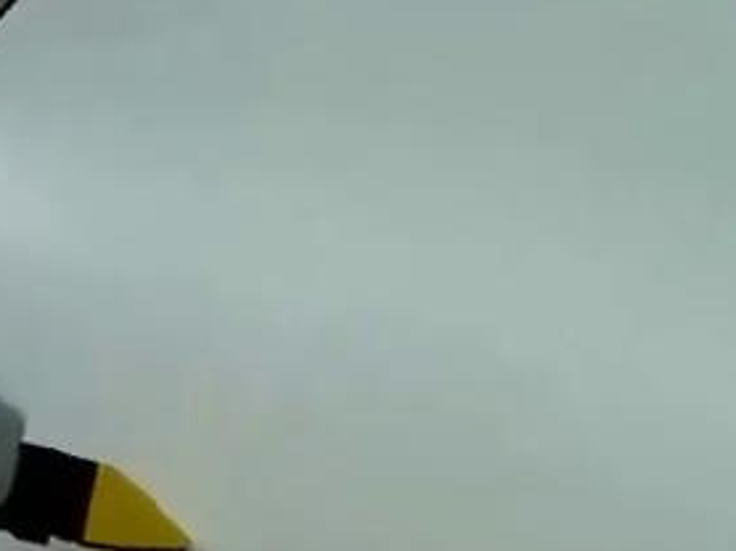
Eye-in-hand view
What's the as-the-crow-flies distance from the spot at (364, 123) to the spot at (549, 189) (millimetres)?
Roughly 78 mm.
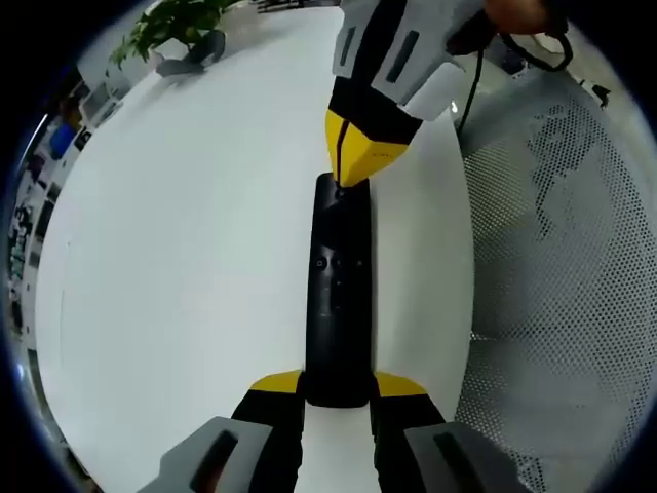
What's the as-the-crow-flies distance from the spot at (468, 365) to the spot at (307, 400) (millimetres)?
Roughly 116 mm.
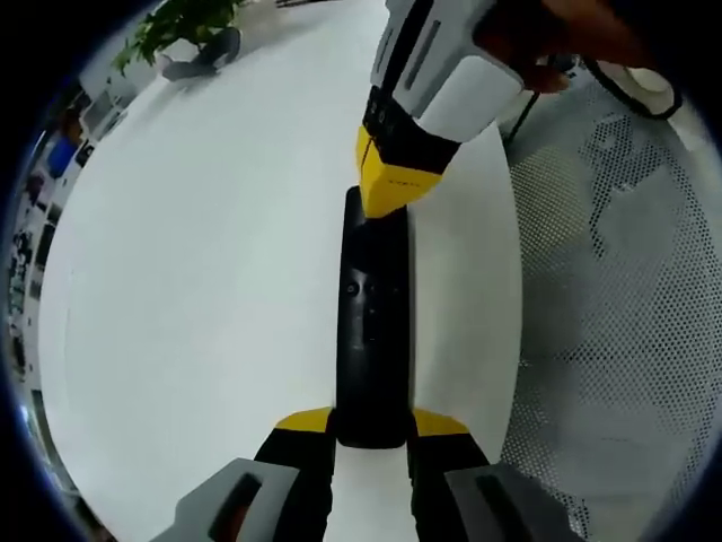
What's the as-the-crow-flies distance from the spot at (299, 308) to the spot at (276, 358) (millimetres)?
Roughly 34 mm.
